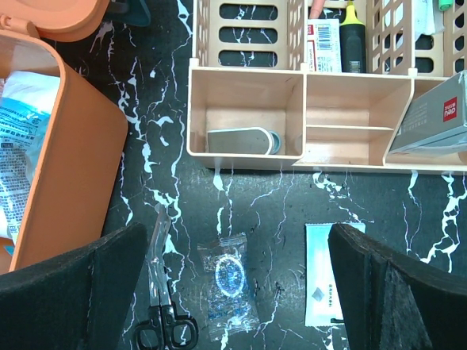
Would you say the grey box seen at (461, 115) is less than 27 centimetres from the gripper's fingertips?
yes
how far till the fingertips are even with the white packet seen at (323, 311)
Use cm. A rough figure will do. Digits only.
2
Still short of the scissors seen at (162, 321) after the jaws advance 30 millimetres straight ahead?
no
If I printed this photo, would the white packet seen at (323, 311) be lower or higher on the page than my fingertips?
lower
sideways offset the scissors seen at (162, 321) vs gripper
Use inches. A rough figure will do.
left 3
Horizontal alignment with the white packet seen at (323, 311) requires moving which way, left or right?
right
